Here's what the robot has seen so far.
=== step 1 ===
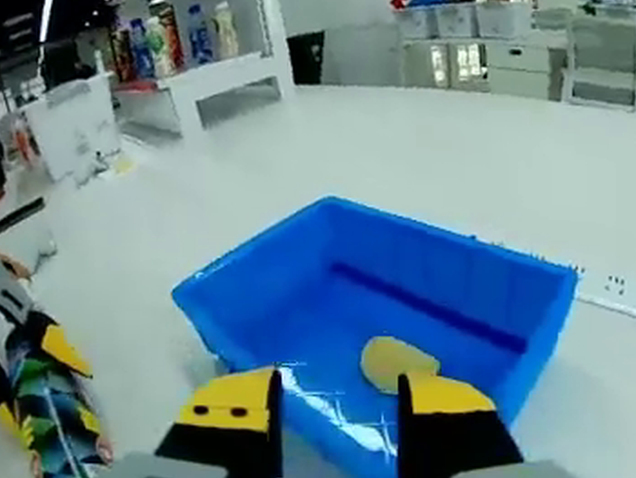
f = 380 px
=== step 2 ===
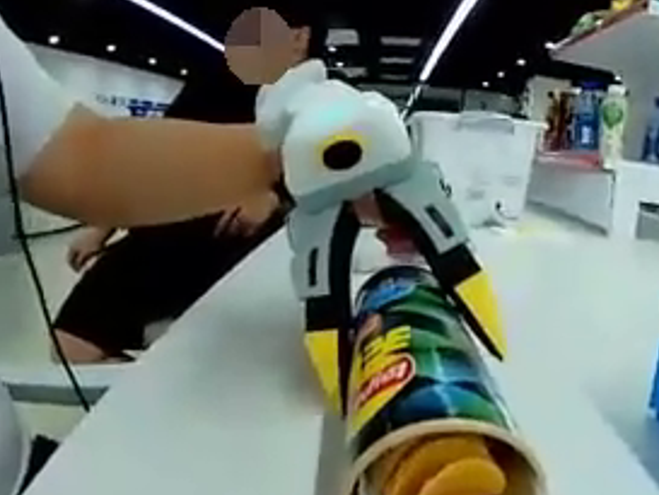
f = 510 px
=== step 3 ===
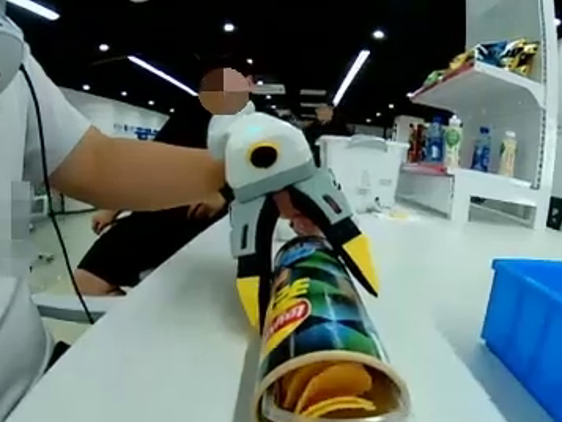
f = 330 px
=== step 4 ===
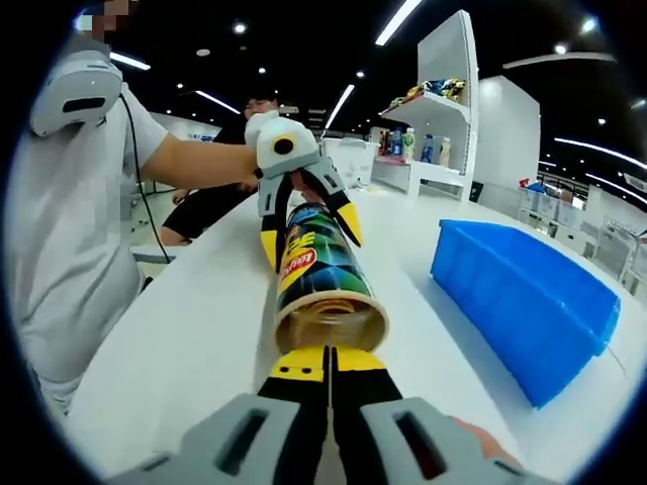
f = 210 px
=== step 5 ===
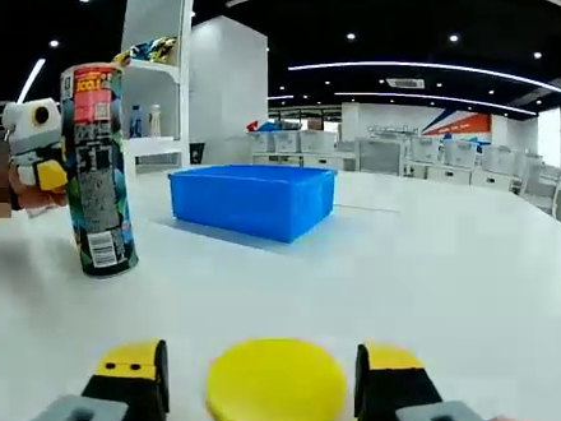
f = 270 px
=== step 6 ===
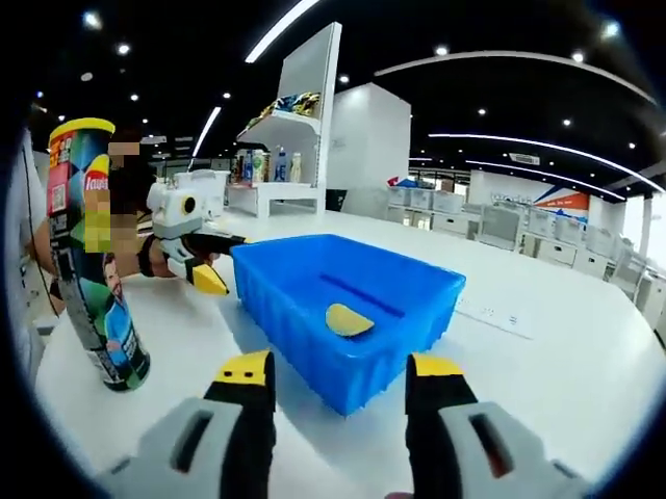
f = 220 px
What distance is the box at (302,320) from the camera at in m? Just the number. 0.127
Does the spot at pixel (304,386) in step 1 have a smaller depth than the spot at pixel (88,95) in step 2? yes
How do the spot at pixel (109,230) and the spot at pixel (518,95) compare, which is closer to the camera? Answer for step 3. spot at pixel (518,95)
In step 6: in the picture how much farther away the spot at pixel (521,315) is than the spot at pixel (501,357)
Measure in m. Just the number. 0.074
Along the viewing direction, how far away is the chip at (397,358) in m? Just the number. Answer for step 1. 0.254
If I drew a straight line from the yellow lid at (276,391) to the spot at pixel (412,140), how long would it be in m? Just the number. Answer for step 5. 2.389
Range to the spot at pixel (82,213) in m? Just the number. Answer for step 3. 5.767
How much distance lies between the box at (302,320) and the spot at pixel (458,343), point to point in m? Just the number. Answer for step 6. 0.182
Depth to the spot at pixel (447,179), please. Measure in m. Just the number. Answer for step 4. 0.930
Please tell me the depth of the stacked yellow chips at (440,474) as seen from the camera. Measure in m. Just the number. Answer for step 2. 0.137
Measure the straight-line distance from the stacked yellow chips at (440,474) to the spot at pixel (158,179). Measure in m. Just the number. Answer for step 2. 0.351
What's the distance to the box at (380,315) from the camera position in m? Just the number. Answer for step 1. 0.306
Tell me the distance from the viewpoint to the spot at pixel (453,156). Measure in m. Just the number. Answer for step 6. 4.843
